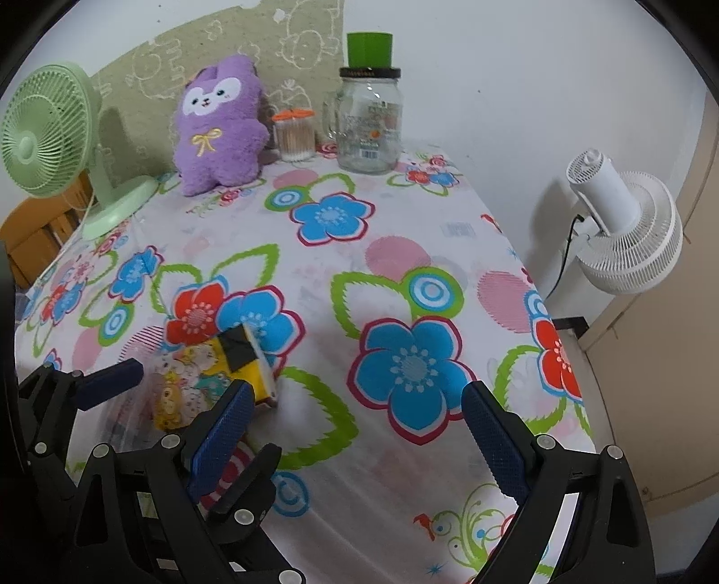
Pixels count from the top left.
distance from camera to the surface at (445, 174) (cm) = 33.1
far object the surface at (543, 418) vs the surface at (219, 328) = surface at (219, 328)
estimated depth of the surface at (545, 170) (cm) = 44.0
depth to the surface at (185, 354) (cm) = 14.2
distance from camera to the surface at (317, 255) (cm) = 22.7
